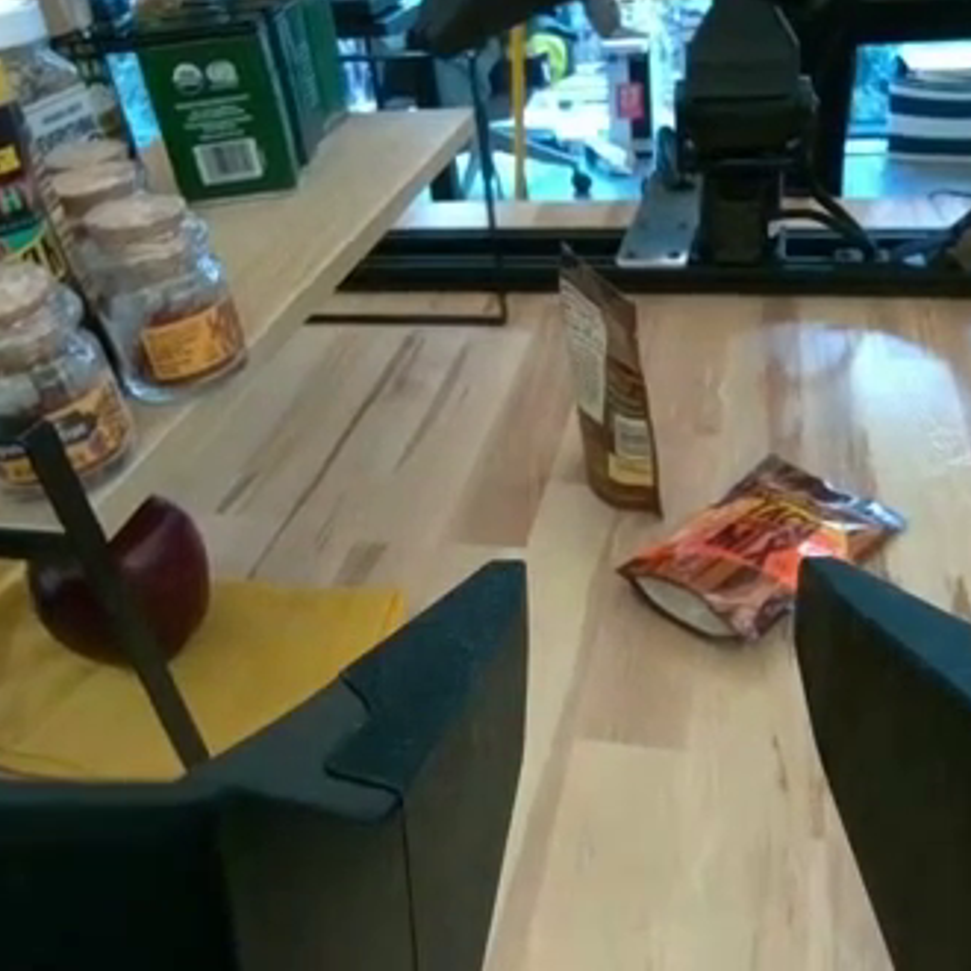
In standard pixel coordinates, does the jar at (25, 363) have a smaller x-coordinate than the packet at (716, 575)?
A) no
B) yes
B)
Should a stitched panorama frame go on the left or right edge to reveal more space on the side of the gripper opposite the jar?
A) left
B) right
B)
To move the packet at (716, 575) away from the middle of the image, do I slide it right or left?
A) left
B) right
B)
